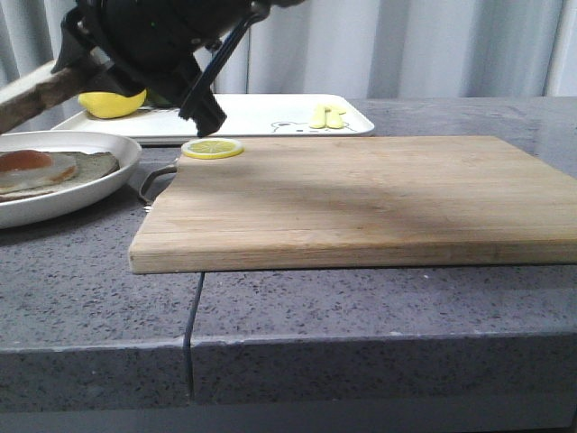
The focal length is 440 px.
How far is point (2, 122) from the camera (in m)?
0.29
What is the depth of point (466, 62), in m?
0.80
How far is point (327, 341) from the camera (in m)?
0.21
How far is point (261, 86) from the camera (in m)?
0.80
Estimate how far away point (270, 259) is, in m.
0.26
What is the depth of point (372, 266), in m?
0.26
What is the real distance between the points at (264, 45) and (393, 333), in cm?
66.5
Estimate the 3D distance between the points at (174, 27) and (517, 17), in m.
0.79
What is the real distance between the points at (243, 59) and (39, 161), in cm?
49.5
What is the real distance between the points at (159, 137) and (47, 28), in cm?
52.9
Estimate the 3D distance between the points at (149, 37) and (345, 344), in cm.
19.8
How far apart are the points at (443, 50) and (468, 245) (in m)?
0.66
